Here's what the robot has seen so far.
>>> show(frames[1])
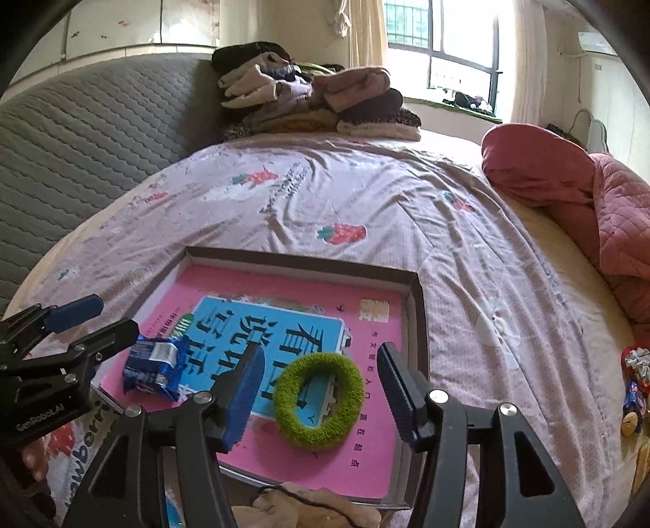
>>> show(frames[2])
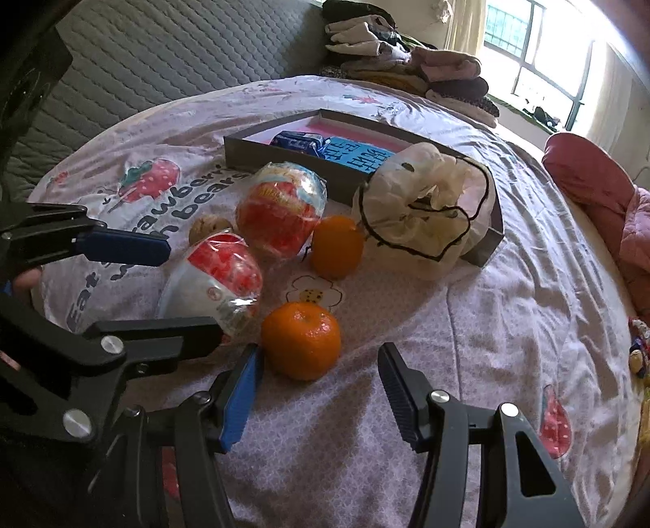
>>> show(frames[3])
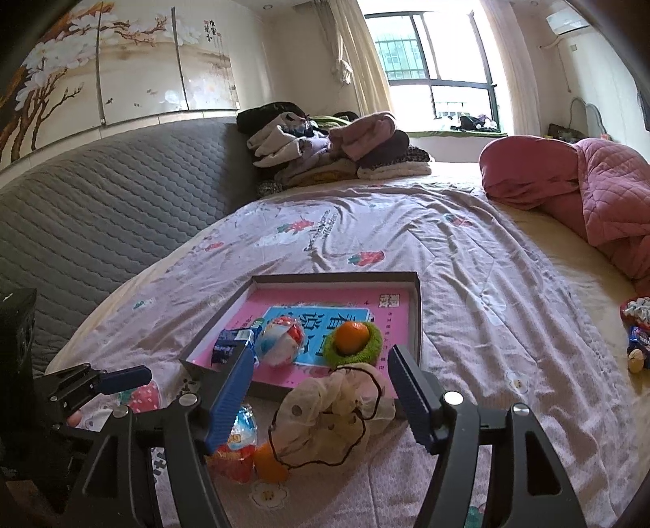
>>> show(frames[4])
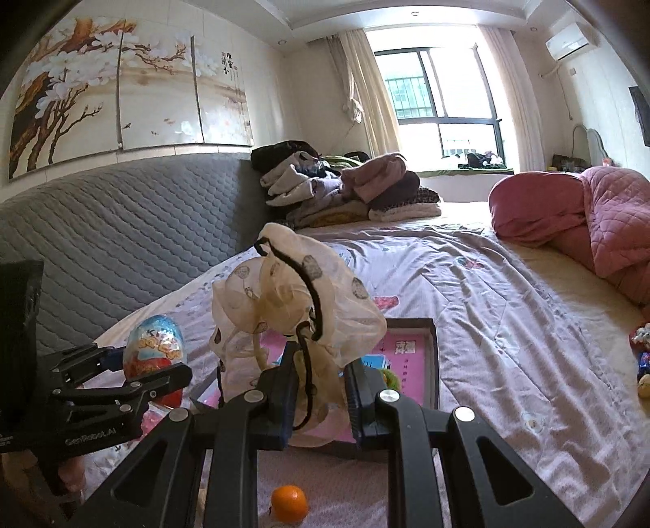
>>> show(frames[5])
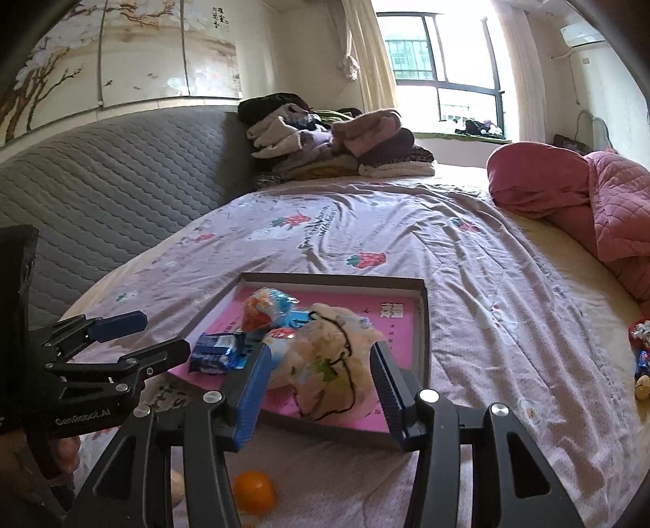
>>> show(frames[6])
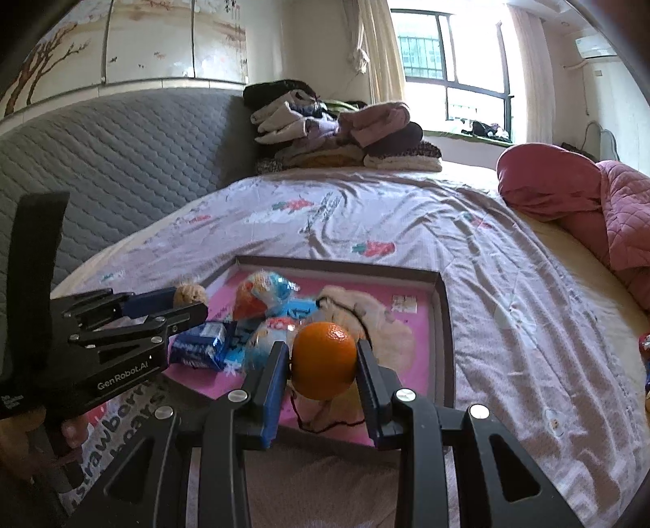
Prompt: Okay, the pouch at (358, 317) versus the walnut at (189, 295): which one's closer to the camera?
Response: The pouch

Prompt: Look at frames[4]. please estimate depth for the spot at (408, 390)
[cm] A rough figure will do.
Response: Roughly 27cm

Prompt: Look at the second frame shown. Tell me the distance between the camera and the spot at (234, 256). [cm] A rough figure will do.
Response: Roughly 11cm

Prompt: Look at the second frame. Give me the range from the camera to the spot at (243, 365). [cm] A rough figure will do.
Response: Roughly 10cm

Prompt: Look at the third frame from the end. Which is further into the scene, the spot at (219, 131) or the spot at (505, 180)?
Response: The spot at (219, 131)

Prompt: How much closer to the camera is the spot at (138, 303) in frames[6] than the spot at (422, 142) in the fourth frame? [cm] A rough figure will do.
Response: 266cm

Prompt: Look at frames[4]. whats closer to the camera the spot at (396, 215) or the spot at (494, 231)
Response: The spot at (494, 231)

